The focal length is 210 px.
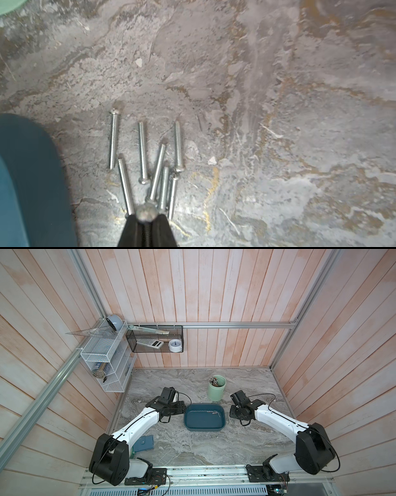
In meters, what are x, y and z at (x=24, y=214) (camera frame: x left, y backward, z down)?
(0.086, -0.095, 0.043)

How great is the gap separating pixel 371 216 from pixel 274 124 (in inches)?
3.48

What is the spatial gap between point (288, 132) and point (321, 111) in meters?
0.025

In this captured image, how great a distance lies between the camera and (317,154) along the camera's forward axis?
17.5 centimetres

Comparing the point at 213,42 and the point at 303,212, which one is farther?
the point at 303,212

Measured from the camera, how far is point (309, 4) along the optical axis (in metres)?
0.159

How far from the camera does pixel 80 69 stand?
0.477ft

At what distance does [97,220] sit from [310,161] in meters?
0.164

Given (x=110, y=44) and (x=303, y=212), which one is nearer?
(x=110, y=44)

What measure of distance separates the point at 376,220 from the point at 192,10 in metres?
0.186

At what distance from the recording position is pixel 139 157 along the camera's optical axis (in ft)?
0.526

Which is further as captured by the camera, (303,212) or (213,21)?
(303,212)

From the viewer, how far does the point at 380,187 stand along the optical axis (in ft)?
0.600

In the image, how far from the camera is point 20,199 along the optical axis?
0.093 meters

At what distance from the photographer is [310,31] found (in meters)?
0.162

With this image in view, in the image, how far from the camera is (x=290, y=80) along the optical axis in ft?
0.542

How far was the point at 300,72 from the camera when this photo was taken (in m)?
0.165

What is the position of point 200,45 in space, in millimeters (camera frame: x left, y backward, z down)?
(-1, -154, -53)

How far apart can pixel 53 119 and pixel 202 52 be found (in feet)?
0.407

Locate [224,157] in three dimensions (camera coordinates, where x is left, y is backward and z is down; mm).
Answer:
(-17, -168, 23)
